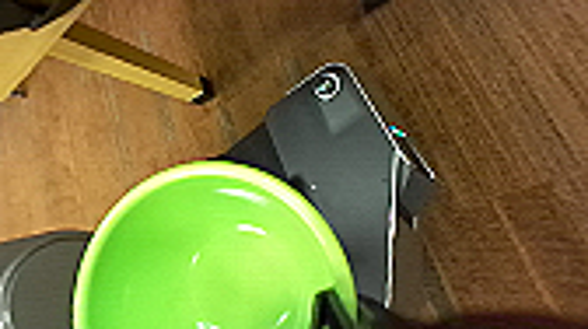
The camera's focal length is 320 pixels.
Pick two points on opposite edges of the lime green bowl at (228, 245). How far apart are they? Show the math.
Physical size ≈ 12.5 cm
Edge pixels: (89, 245), (337, 245)
Apparent size = 337 − 89 = 248 px
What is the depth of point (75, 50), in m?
0.78
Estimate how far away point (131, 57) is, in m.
0.88
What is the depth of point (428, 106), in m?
0.81
